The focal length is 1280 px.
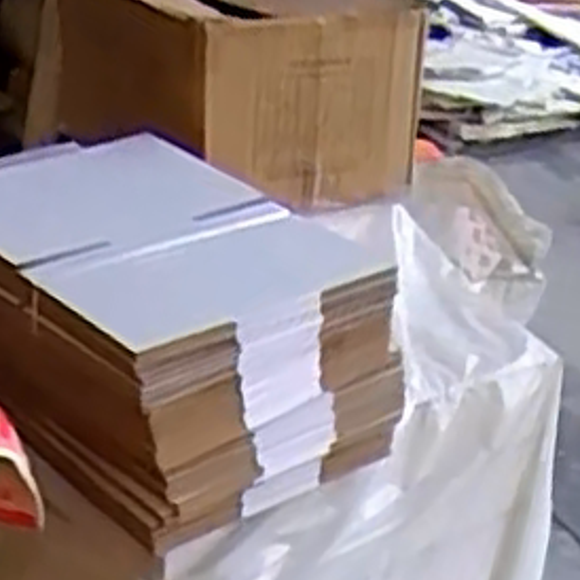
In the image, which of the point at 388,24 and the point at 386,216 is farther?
the point at 386,216

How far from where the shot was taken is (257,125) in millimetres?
1417

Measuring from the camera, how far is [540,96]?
2.65 m

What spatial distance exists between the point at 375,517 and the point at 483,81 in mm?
1443

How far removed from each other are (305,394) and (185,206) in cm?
24.0

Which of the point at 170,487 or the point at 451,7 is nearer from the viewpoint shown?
the point at 170,487

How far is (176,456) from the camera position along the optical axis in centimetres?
111.9

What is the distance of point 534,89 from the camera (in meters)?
2.65

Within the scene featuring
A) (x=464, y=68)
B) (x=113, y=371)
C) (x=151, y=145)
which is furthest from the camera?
(x=464, y=68)

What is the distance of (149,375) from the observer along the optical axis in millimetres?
1070

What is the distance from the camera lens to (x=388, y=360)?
1.29 m

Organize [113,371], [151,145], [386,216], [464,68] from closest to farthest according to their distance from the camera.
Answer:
[113,371]
[151,145]
[386,216]
[464,68]

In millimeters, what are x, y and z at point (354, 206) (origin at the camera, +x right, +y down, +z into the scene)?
(78, -101, 1554)

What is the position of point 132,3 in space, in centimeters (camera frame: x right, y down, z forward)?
(-16.8, -30.6, 138.7)

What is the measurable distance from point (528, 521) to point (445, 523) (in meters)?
0.13

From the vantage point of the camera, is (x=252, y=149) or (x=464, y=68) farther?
(x=464, y=68)

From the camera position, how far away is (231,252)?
118.7 cm

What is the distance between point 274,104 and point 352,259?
29.2cm

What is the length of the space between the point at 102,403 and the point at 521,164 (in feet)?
5.68

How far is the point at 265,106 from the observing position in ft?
4.61

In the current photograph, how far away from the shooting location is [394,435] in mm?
1328

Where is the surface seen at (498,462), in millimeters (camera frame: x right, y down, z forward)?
(254, 210, 1547)

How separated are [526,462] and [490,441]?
0.07 m
